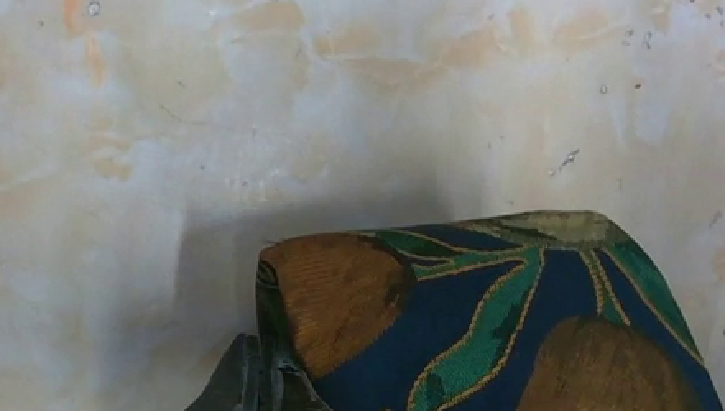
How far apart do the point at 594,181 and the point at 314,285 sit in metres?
0.097

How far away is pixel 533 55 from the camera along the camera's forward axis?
7.13 inches

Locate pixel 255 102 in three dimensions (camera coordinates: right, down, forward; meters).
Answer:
(-0.022, -0.021, 0.145)

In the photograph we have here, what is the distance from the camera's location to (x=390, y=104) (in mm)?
162

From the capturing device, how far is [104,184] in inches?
5.15

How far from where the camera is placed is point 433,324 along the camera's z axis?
0.124 meters

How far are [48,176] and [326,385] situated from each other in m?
0.063

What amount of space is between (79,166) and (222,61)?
0.035 meters

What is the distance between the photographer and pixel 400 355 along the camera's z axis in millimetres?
122

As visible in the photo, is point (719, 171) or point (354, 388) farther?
point (719, 171)

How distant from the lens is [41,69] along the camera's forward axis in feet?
0.405

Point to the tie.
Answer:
(490, 344)

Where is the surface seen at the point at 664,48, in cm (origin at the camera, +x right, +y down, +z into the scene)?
(7.9, -4.1, 20.4)

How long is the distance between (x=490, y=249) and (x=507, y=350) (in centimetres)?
2.0

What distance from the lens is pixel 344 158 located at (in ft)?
0.516

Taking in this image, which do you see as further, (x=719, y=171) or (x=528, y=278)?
(x=719, y=171)

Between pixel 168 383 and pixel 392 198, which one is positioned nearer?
pixel 168 383

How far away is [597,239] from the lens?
0.458 feet
